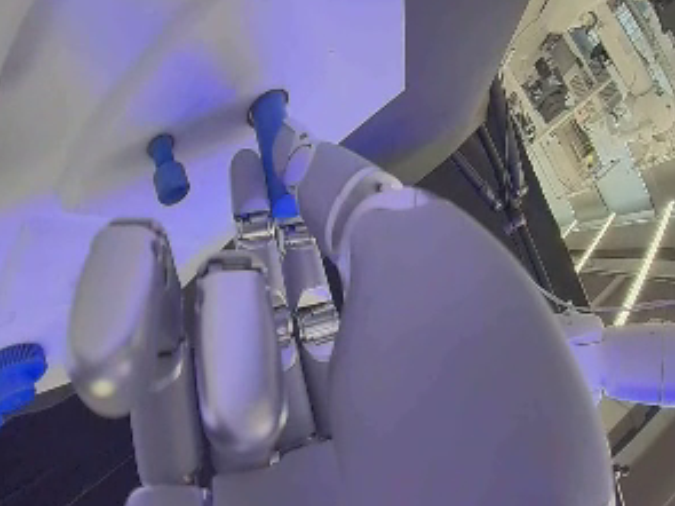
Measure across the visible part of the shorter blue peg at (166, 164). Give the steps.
Actual size ≈ 2.4 cm
Edge pixels: (159, 133), (176, 202)
Size in pixels = sqrt((176 - 159)^2 + (202 - 133)^2) = 71 px
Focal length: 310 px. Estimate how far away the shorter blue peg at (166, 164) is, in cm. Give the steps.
Depth = focal length * actual size / size in pixels = 310 * 2.4 / 71 = 10.5 cm
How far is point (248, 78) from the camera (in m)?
0.116
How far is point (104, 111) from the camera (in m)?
0.076
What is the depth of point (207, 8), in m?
0.079
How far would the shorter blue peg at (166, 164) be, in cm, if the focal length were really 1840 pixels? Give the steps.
Depth = focal length * actual size / size in pixels = 1840 * 2.4 / 71 = 62.2 cm
